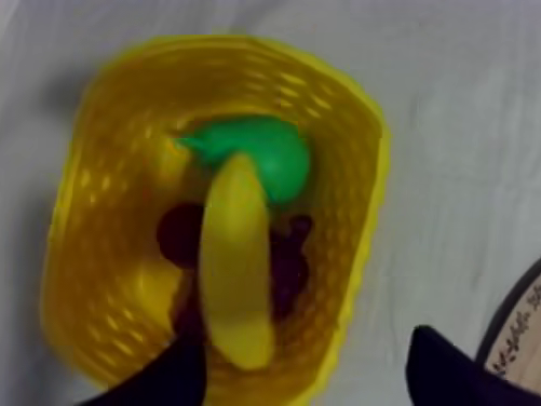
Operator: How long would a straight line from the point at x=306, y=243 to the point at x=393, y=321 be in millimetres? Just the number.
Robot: 122
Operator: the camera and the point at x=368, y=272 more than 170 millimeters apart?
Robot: Yep
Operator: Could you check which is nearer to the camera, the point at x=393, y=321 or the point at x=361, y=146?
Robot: point at x=361, y=146
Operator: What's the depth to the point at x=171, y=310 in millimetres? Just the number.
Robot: 317
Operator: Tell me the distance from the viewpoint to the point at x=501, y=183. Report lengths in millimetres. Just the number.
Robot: 348
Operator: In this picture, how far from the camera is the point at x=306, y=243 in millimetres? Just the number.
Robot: 309
